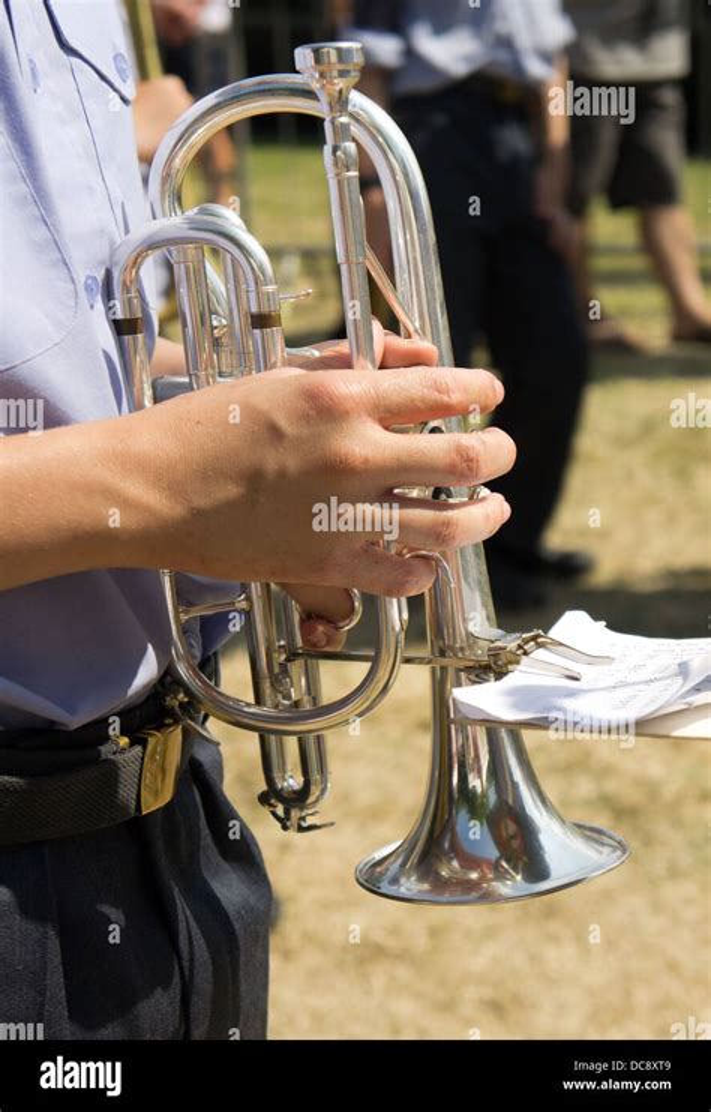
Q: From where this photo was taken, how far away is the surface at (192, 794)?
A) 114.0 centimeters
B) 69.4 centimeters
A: A
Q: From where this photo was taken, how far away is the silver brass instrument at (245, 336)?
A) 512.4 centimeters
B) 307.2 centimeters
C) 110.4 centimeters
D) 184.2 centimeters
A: C
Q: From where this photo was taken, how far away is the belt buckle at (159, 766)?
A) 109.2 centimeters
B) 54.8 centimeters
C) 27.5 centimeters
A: A
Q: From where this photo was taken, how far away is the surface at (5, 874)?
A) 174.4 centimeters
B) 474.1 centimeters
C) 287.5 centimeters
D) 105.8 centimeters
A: D
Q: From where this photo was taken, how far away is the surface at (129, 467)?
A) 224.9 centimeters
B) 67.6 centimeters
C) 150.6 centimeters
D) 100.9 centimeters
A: D
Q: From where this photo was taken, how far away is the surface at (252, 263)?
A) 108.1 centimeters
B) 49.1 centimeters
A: A
